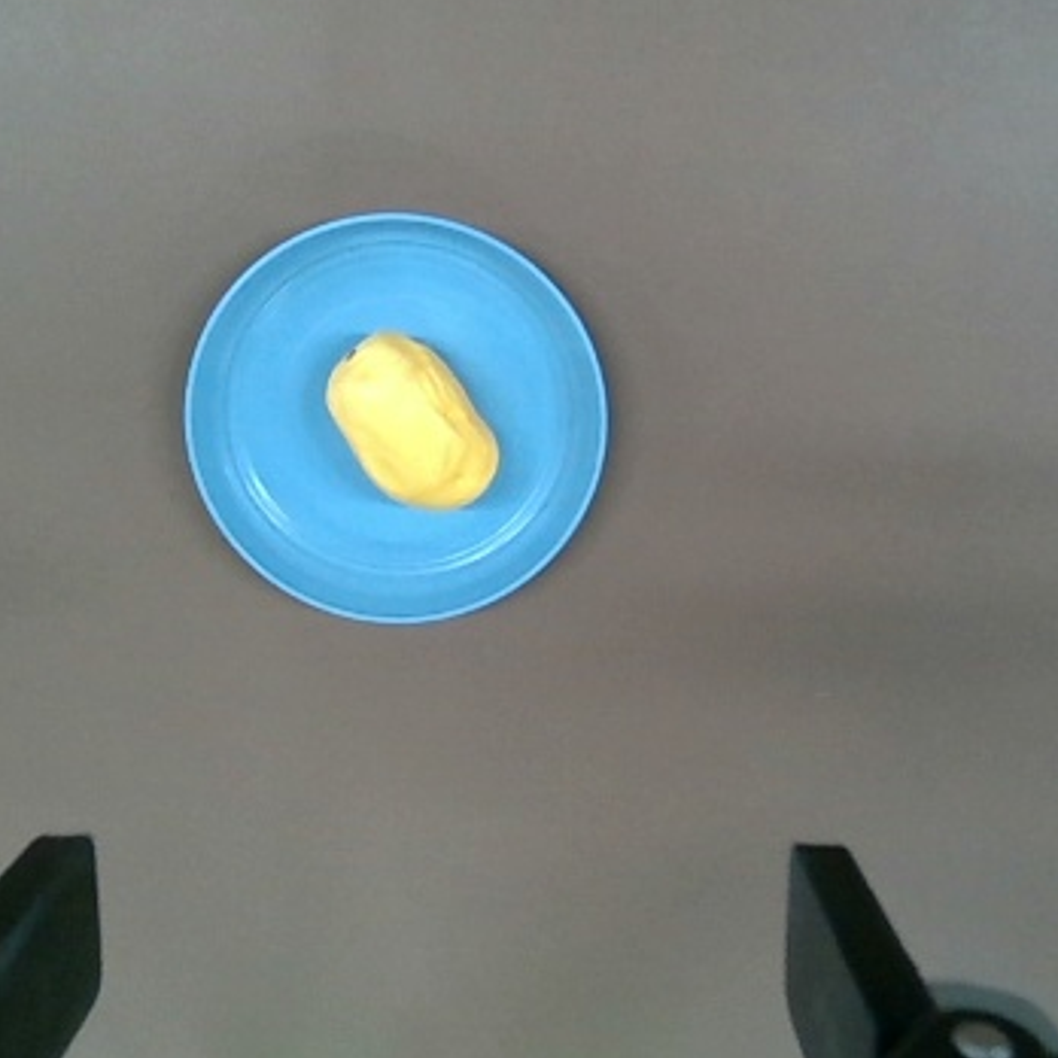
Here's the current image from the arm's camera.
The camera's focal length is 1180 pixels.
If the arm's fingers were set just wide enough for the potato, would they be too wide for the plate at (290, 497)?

No

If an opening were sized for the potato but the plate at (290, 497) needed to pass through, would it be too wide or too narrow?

Too narrow

